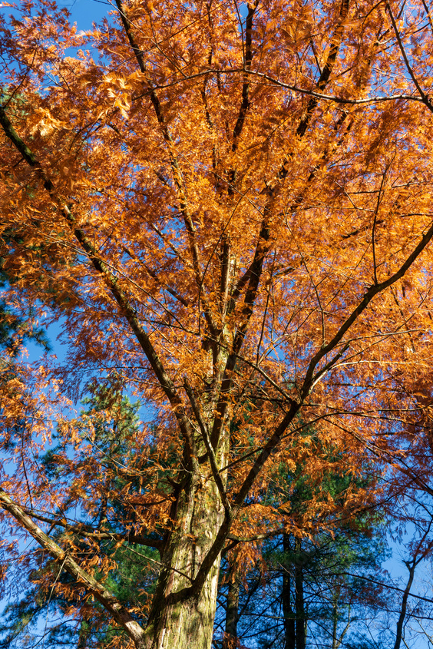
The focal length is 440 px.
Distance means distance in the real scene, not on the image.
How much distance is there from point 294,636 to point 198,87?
10.2 meters

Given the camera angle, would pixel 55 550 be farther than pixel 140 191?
No

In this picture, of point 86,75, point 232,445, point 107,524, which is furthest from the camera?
point 107,524

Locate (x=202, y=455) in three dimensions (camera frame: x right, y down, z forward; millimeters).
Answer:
(-120, 1123, 3847)

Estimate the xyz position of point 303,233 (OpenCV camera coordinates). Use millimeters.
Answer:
(589, -618, 2908)

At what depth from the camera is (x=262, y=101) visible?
4.13m

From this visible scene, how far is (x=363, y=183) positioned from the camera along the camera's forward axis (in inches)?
159

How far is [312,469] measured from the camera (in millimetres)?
5978

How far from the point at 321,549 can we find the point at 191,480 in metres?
5.98

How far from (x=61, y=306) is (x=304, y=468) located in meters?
4.47

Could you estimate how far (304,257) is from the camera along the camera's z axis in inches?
99.5

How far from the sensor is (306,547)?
9.36m

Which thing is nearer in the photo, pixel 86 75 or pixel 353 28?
pixel 86 75

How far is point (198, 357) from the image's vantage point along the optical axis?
3.16 metres

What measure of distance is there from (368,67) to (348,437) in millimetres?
3786

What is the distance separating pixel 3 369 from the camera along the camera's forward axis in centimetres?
500

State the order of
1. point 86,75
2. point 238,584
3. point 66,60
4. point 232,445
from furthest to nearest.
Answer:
point 238,584 → point 232,445 → point 66,60 → point 86,75

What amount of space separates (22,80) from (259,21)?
2.29 metres

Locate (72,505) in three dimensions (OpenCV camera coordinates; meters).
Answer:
(-1.69, 2.13, 5.33)

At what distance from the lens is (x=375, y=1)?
3329mm

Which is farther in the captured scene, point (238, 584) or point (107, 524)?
point (107, 524)

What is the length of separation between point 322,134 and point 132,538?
141 inches

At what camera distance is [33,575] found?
6.48 m
